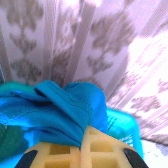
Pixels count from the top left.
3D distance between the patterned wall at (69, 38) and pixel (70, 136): 0.183 metres
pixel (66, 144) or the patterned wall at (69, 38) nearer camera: Pixel (66, 144)
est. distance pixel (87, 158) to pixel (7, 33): 0.249 metres
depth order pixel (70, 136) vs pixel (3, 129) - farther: Pixel (3, 129)
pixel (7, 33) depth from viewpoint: 0.230 metres
